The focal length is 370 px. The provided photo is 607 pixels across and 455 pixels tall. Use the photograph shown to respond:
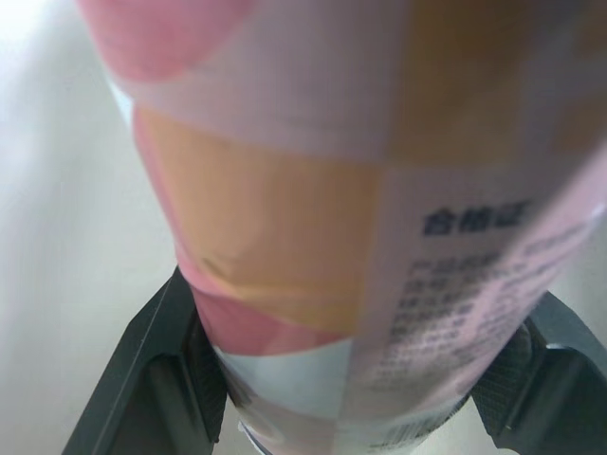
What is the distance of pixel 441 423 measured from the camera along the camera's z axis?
0.070 metres

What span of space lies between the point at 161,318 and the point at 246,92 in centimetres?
4.2

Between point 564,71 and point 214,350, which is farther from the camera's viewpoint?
point 214,350

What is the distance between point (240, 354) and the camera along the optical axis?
2.30 inches

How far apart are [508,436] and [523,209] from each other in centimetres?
4.5

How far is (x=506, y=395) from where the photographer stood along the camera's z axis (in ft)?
0.207

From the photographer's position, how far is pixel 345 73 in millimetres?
38

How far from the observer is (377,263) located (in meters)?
0.050

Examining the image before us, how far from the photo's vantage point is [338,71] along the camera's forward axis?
0.126ft

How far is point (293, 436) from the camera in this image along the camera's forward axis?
0.212 feet

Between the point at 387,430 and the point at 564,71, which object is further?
the point at 387,430

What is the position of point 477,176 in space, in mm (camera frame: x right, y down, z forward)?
(20, -6, 43)

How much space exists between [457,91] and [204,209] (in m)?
0.035

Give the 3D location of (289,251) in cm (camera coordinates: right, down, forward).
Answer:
(-0.2, 0.3, 5.1)

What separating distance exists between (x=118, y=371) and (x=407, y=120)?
5.6 cm

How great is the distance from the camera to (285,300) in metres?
0.056

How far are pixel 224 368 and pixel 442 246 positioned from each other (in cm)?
4.3

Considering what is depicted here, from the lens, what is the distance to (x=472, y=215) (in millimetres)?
46

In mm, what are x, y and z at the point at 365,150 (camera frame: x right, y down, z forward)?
(7, -9, 42)
